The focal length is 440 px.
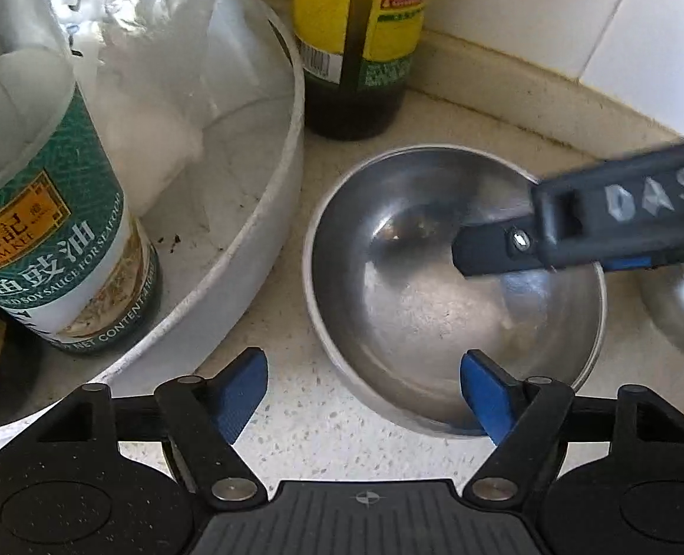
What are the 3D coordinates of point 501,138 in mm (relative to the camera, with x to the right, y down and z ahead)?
(101, -88, 259)

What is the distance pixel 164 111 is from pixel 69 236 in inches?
2.73

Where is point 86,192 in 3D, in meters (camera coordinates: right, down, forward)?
(-0.065, -0.021, 0.098)

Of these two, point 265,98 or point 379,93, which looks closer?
point 265,98

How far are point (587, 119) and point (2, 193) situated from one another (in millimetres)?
298

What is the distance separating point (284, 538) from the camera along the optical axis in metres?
0.051

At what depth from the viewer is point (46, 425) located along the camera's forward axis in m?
0.072

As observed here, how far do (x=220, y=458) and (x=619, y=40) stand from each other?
11.22 inches

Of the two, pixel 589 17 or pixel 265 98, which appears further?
pixel 589 17

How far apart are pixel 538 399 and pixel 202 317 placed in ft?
0.335

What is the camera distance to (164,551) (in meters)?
0.047

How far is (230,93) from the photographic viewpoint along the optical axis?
0.170 metres

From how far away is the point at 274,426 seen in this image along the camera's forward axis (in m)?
0.169

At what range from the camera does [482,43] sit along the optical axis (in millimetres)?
238

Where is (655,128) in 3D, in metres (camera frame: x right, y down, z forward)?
(0.209, -0.098, 0.229)

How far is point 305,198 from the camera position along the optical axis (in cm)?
22.2

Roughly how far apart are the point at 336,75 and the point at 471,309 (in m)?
0.127

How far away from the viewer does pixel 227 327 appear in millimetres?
164

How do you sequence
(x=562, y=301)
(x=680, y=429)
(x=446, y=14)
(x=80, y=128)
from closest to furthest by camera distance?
(x=680, y=429) → (x=80, y=128) → (x=562, y=301) → (x=446, y=14)

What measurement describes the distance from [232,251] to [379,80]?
124 millimetres

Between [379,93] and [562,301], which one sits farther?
[379,93]

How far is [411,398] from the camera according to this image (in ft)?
0.491

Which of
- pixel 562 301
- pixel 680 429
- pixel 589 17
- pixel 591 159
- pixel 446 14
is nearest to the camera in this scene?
pixel 680 429
